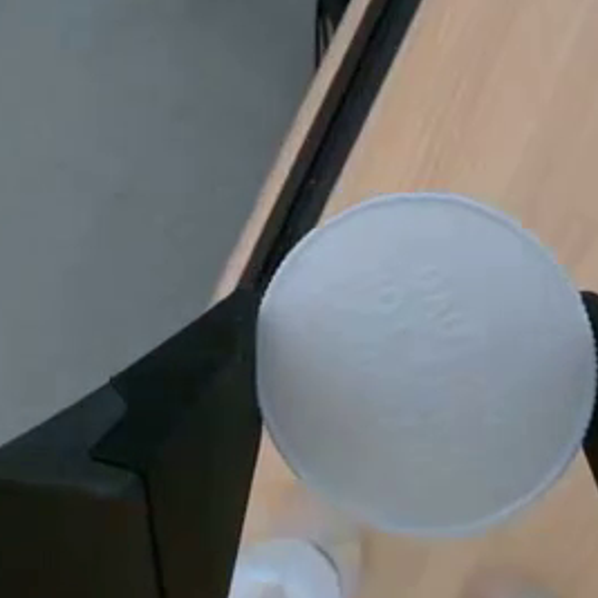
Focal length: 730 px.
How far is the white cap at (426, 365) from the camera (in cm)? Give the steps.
Actual span ~ 4.3 cm
Opposite edges: (426, 193), (426, 534)
Span in pixels = 534 - 193 = 341 px
Depth = focal length * actual span / span in pixels = 730 * 4.3 / 341 = 9.2 cm
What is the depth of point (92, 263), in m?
1.194
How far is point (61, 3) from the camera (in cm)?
127.0
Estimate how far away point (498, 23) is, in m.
0.248
